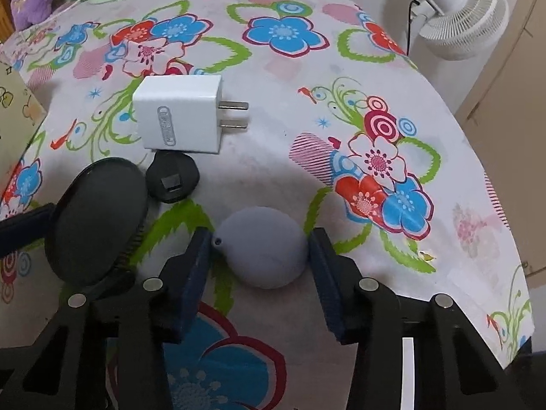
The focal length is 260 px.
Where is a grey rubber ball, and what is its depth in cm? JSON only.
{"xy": [262, 245], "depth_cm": 11.1}
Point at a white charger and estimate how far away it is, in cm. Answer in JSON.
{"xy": [175, 108], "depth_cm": 12.4}
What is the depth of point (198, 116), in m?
0.127
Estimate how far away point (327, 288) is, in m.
0.083
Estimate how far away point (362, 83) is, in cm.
18.7
